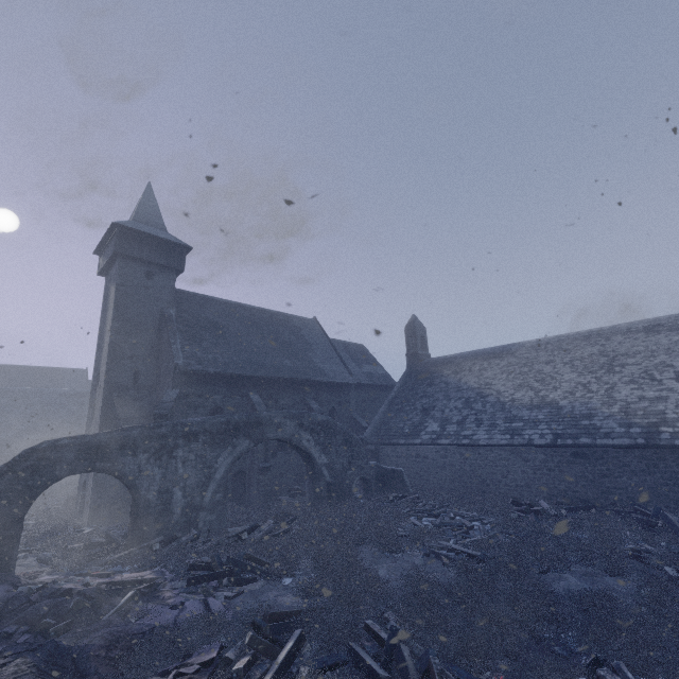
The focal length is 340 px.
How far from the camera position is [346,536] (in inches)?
467

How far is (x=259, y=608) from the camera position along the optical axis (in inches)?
286

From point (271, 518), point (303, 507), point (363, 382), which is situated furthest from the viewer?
point (363, 382)

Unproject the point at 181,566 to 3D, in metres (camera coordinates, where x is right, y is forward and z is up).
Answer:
(-4.61, 9.94, -6.63)

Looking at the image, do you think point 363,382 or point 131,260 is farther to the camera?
point 363,382

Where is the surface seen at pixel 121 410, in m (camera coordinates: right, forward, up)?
(-11.11, 17.30, -3.59)

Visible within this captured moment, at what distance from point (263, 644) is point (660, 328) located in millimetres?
22942

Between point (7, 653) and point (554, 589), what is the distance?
10.6 m

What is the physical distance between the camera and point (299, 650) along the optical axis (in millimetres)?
6031

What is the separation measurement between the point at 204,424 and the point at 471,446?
44.7 ft

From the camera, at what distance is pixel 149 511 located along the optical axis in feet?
39.0

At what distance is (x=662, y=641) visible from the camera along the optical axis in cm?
591

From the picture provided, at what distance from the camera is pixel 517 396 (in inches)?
761

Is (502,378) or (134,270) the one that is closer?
(134,270)

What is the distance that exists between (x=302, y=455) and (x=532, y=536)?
1004 centimetres

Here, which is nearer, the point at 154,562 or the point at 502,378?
the point at 154,562

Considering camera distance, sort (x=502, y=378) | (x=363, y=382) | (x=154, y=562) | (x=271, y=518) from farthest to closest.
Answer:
(x=363, y=382), (x=502, y=378), (x=271, y=518), (x=154, y=562)

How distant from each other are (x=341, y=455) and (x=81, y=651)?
41.5 feet

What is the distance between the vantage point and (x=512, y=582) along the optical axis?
808 centimetres

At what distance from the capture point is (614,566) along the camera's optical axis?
30.5 feet

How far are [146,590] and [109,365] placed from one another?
1241cm

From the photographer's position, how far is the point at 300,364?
78.2 ft

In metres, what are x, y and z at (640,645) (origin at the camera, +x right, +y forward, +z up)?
(5.22, 5.89, -5.31)
